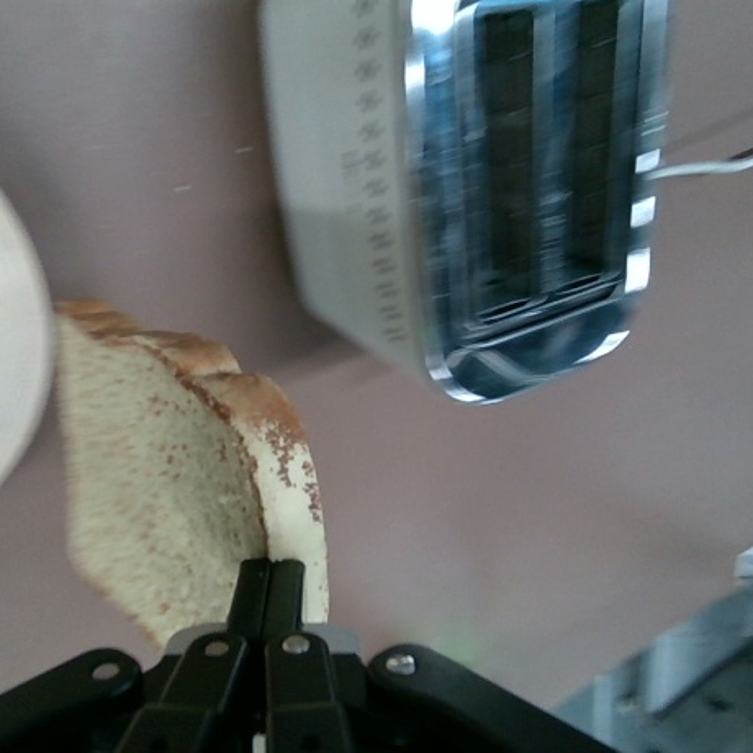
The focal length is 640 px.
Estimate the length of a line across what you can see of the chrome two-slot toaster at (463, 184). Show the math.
True span ≈ 21.8 cm
Edges: (279, 184), (652, 184)
Span in pixels = 652 - 279 = 373 px
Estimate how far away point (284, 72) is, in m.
0.36
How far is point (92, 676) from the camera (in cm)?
10.6
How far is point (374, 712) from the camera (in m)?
0.11
